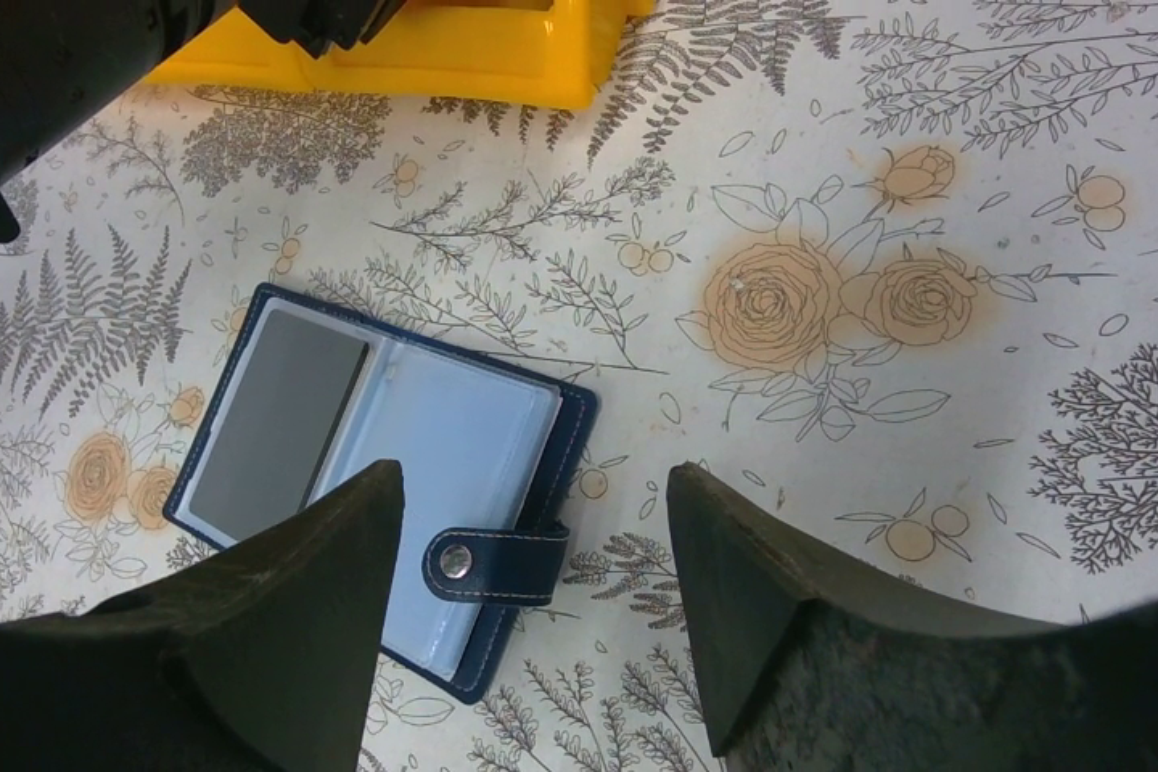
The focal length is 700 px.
Question: how long the grey credit card seen at 306,361 is?
Answer: 8.6 cm

Question: Distance, the card holder seen at 481,425 to the grey credit card seen at 306,361?
Answer: 8.0 cm

Question: Can you tell how far the card holder seen at 481,425 is from the camera?
Answer: 22.8 cm

Question: Tell me the distance from the viewpoint to the grey credit card seen at 306,361.
Answer: 26.3 cm

